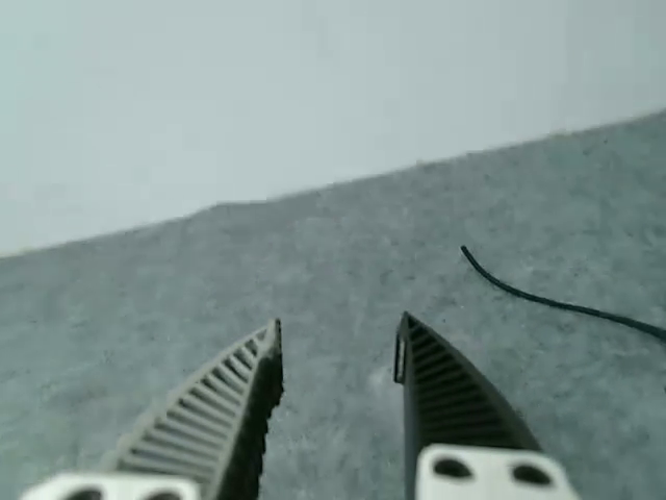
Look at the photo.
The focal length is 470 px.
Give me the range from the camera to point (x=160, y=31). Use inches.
13.3in
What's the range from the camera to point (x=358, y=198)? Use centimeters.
39.3cm
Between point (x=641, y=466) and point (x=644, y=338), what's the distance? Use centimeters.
7.0cm
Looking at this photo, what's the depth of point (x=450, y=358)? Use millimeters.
106mm
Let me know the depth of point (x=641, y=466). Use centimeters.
18.8cm
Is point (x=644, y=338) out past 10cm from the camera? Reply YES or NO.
YES
